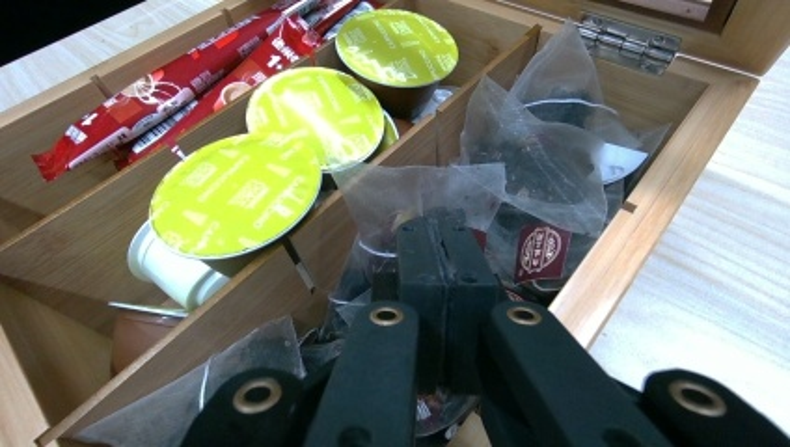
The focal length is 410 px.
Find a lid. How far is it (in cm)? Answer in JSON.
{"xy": [233, 196], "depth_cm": 12.0}
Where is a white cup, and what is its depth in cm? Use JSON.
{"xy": [187, 280], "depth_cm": 14.4}
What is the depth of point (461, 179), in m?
0.114
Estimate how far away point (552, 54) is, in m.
0.151
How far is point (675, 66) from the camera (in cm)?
14.7
